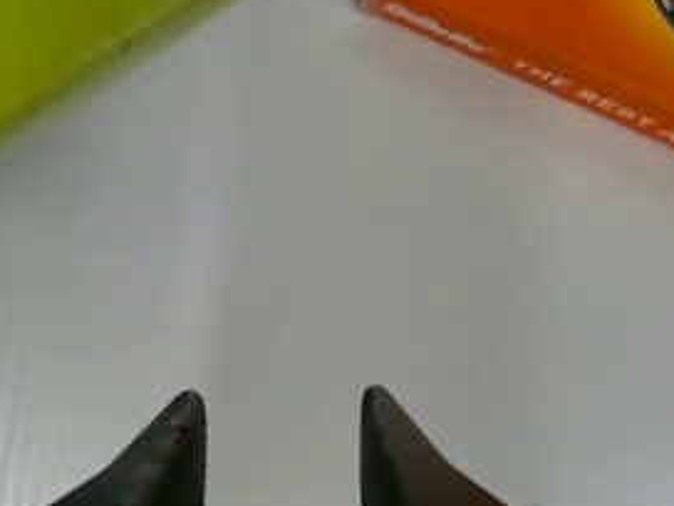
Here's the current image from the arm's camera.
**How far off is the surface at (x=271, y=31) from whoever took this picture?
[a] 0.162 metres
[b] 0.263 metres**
[b]

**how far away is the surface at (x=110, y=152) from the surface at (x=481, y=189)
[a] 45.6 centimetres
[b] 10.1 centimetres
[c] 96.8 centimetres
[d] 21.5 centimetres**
[b]

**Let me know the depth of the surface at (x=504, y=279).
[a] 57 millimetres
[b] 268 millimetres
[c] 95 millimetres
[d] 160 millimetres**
[b]

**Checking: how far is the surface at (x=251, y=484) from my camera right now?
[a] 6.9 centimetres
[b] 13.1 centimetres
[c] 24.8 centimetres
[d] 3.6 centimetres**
[c]

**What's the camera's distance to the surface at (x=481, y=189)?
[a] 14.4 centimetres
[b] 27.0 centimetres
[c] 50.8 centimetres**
[b]

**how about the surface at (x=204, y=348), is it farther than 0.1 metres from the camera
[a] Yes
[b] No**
[a]

